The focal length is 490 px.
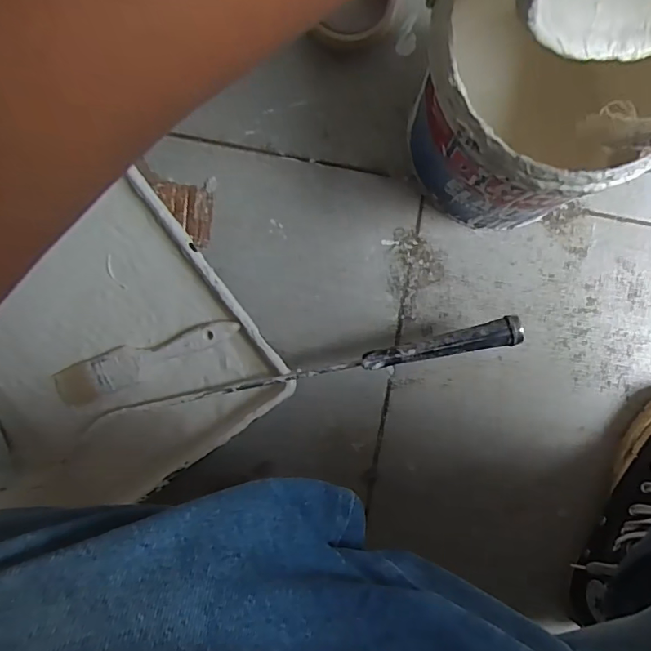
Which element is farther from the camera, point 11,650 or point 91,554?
point 91,554

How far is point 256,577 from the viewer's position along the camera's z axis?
0.18 m

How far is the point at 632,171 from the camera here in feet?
1.01

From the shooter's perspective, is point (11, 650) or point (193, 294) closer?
point (11, 650)

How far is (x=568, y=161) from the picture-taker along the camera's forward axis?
1.570 ft

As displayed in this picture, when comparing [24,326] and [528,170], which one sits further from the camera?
[24,326]

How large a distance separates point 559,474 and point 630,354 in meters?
0.15

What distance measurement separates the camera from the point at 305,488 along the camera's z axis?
254 mm

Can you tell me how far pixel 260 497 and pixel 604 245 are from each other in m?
0.45

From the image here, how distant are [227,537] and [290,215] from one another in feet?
1.22

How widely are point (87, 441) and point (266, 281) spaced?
9.05 inches

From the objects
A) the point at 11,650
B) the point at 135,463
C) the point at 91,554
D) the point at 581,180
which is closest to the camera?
the point at 11,650

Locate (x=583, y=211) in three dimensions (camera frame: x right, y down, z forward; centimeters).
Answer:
(26.2, -11.4, 49.1)

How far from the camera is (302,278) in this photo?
502mm

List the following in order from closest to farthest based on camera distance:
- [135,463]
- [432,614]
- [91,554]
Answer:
[91,554] → [432,614] → [135,463]

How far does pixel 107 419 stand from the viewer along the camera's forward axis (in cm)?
47.2

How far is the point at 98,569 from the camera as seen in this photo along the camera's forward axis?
157 mm

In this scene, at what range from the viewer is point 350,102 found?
0.49 meters

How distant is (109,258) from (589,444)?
0.52 metres

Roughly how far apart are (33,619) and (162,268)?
38.0 cm

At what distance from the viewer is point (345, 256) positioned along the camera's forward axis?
1.648ft

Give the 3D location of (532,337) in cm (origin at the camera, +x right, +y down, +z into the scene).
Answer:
(21.7, 1.3, 49.5)

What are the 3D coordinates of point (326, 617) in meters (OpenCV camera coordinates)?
(0.000, 0.114, 0.181)
